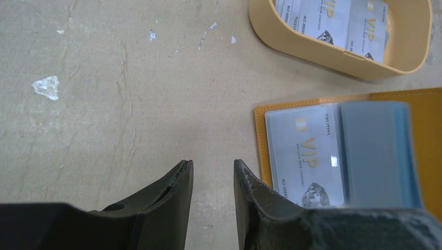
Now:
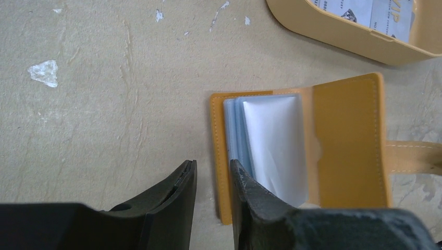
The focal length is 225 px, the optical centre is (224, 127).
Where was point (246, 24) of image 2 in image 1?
[232, 43]
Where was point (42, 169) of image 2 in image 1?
[42, 174]
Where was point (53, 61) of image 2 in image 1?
[55, 77]
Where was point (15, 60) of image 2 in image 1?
[21, 76]
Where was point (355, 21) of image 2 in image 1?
[331, 41]
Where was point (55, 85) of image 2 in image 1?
[56, 98]
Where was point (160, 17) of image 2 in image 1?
[153, 37]
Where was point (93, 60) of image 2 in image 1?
[91, 75]
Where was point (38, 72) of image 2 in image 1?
[41, 86]
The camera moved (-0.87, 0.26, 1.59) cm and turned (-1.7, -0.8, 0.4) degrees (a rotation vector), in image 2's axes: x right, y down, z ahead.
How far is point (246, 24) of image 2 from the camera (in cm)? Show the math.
Same point in image 1: (232, 43)
Lens distortion: small
Corrected for the turn = (232, 43) rotated by (1.7, 0.8, -0.4) degrees = (235, 35)
Shift in x = 235 - 246 = -11 px
Pixels from centre = 235 - 224 = 11 px
Depth = (focal length * move right - pixels from centre * move ahead) / shift = (225 * (-0.87) - 11 * 1.59) / (-11) = (-195.75 - 17.49) / (-11) = -213.24 / (-11) = 19.4 cm
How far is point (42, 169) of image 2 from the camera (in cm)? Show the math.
Same point in image 1: (42, 174)
Lens distortion: small
Corrected for the turn = (42, 174) rotated by (1.7, 0.8, -0.4) degrees = (48, 168)
Shift in x = 48 - 42 = 6 px, too small to triangulate
Estimated depth ≈ 14.3 cm
